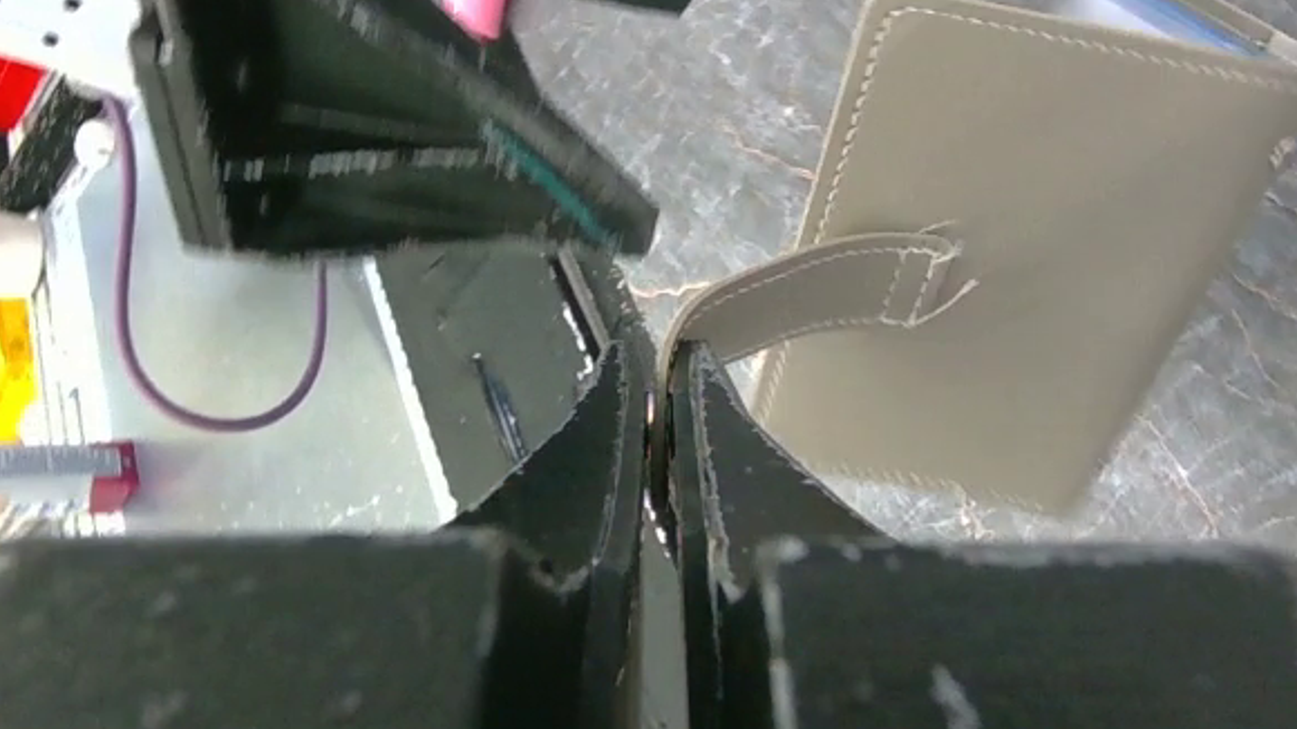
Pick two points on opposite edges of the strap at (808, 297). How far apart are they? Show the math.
Actual size ≈ 1.4 cm
Edge pixels: (799, 251), (815, 332)
Size in pixels = √((815 − 799)² + (332 − 251)²) = 83 px
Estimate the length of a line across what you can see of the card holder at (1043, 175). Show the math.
Actual size ≈ 7.2 cm
Edge pixels: (832, 121), (1179, 329)
Size in pixels = √((1179 − 832)² + (329 − 121)²) = 405 px
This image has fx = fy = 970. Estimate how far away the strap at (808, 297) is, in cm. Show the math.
Distance = focal length × actual size ÷ size in pixels = 970 × 1.4 ÷ 83 = 16.4 cm
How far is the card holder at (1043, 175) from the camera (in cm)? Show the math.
Distance = focal length × actual size ÷ size in pixels = 970 × 7.2 ÷ 405 = 17.2 cm
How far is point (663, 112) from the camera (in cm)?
44.6
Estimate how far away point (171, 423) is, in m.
0.696
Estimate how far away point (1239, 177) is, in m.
0.161
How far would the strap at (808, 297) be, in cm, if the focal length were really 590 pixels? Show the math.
Distance = focal length × actual size ÷ size in pixels = 590 × 1.4 ÷ 83 = 10.0 cm
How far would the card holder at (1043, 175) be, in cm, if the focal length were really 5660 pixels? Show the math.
Distance = focal length × actual size ÷ size in pixels = 5660 × 7.2 ÷ 405 = 100.6 cm
